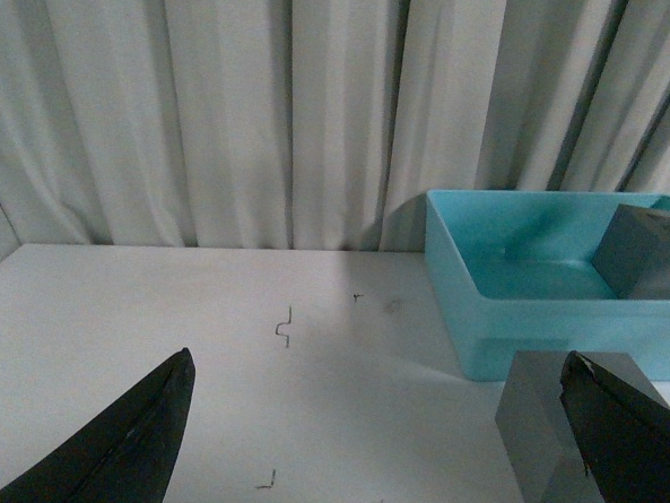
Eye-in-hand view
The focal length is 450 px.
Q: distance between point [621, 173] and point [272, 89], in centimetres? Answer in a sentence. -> The distance is about 45 centimetres.
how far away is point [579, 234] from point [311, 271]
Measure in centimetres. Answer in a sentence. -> The distance is about 36 centimetres.
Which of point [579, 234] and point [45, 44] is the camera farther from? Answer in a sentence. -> Point [579, 234] is further.
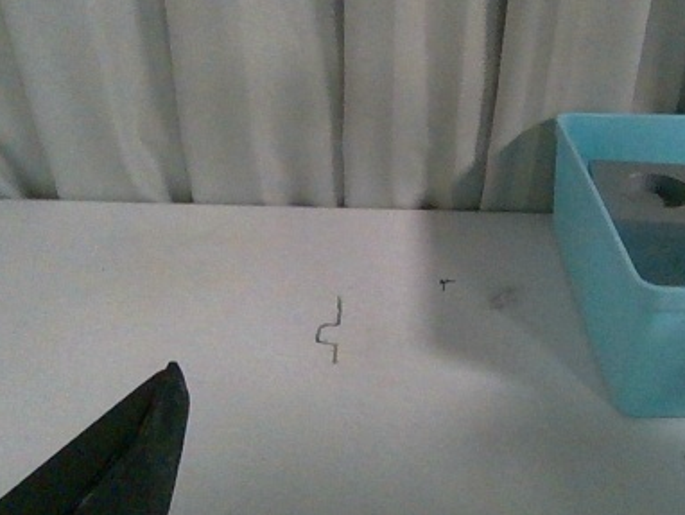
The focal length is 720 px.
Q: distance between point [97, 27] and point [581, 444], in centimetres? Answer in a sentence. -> The distance is about 45 centimetres.
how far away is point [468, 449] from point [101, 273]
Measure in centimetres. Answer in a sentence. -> The distance is about 32 centimetres.
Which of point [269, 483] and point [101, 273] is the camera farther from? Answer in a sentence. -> Point [101, 273] is further.
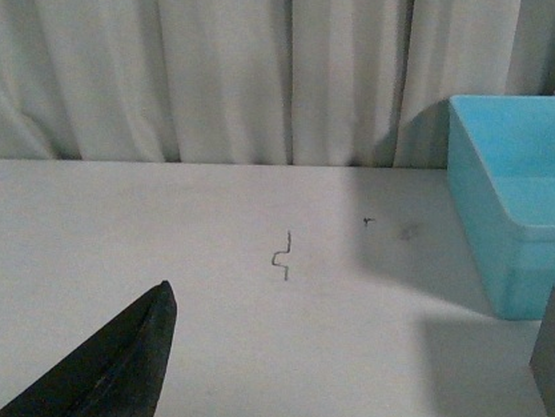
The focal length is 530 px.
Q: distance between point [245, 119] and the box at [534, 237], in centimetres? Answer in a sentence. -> The distance is about 35 centimetres.
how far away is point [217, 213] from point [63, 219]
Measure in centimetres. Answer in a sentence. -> The distance is about 16 centimetres.
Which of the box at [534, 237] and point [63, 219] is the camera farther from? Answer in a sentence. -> Point [63, 219] is further.
